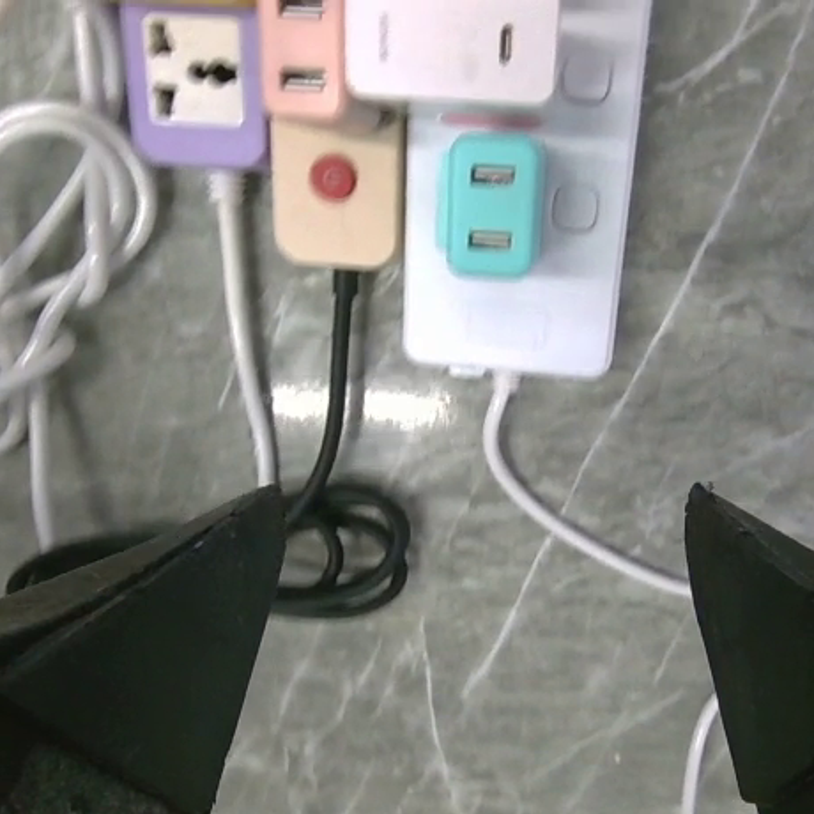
- Which should a helper touch first if told to work through the objects from right to left in this photo, the white charger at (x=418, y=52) or the white power strip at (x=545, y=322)?
- the white power strip
- Placing cropped thumbnails of the white charger and the white power strip side by side in their original left-to-right order, which would be at the left end, the white power strip or the white charger?
- the white charger
- Reading the image line by line, starting at the top like a page of text, which of the teal plug or the white charger comes earlier?
- the white charger
- If your eyes travel down the frame, which of the white power strip or the teal plug is the final one they meet?
- the white power strip
- Sliding a ruler held flat across the picture from its top edge downward, which of the white power strip or the white charger does the ruler reach first?
- the white charger
